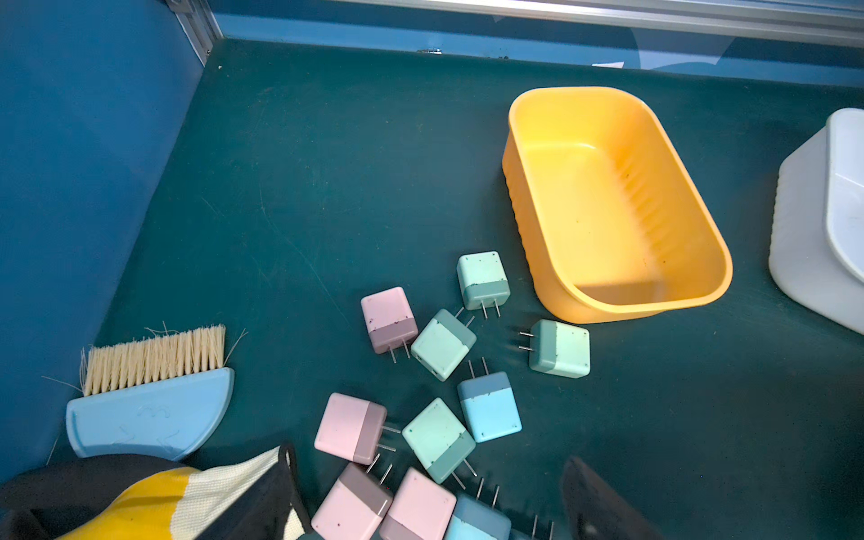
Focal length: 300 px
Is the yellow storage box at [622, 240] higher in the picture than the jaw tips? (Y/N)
Y.
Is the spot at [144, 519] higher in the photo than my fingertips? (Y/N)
N.
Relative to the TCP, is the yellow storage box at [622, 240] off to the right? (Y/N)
Y.
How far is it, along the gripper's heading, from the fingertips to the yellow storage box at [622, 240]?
250 millimetres.
